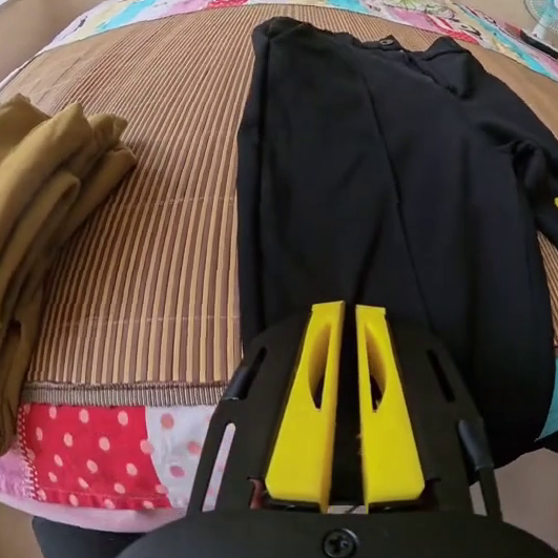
The estimated depth of the point at (179,341) from the camera is nineteen centimetres.
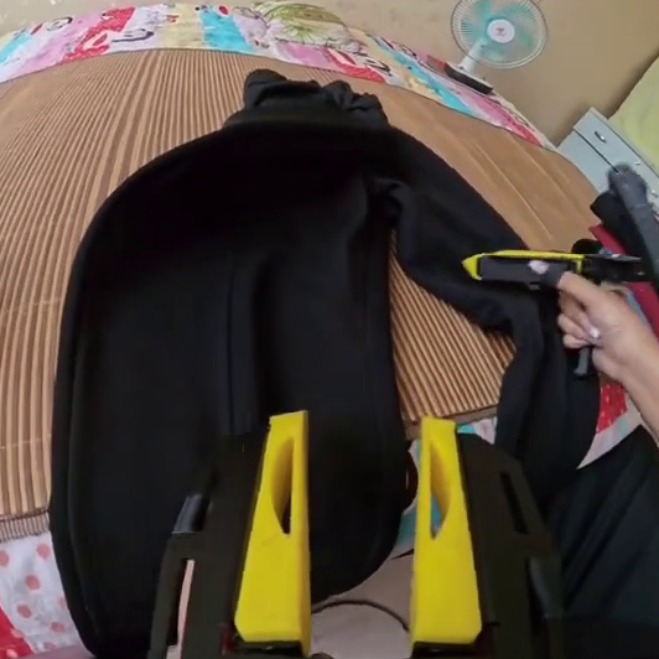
The estimated depth of the point at (589,569) from the camera is twenty-six centimetres.
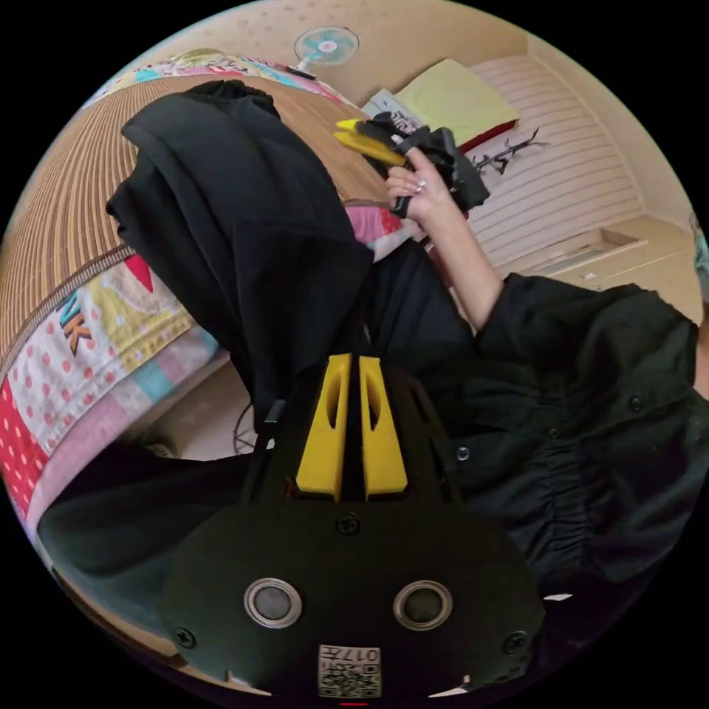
The estimated depth of the point at (305,413) from the camera is eight centimetres.
